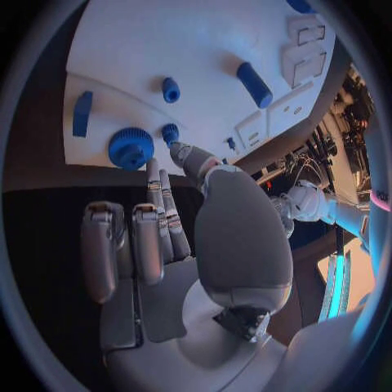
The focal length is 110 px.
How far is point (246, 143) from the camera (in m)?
0.23
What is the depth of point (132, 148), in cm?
11.4
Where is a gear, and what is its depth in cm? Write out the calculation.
Pixel: (130, 148)
Edge pixels: (131, 127), (131, 170)
Size in pixels = 170 − 127 = 43 px
Physical size ≈ 4.7 cm
Depth = focal length × physical size ÷ size in pixels = 110 × 4.7 ÷ 43 = 12.0 cm
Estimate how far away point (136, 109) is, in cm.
9.1
